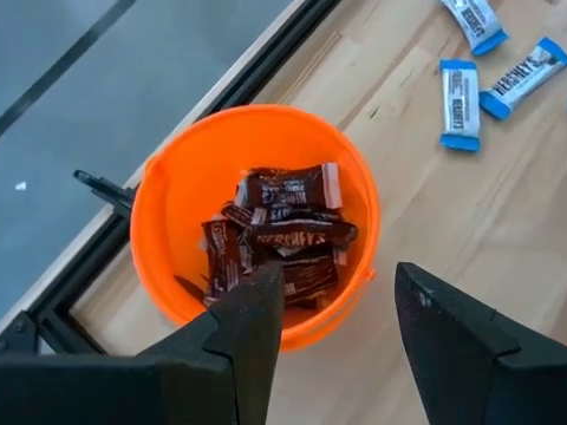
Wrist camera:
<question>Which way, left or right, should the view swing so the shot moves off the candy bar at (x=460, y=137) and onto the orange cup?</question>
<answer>Left</answer>
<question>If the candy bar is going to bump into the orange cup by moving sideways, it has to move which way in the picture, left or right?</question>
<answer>Left</answer>
